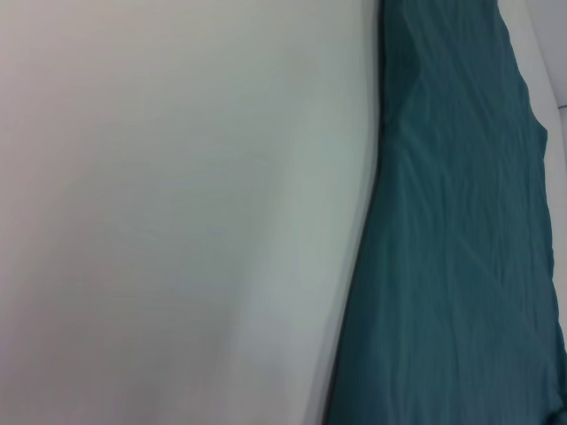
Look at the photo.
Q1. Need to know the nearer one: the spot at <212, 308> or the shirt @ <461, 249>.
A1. The spot at <212, 308>

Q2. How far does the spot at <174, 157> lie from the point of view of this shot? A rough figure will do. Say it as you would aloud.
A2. Six inches

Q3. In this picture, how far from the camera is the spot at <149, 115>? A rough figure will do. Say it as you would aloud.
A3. Six inches

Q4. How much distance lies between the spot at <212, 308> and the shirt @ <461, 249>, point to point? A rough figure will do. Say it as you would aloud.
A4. Ten inches

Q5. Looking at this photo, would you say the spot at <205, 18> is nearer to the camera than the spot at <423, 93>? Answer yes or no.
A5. Yes

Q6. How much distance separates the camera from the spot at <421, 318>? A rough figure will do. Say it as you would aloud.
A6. Twelve inches

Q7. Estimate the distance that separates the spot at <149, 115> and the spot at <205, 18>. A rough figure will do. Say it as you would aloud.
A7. Two inches

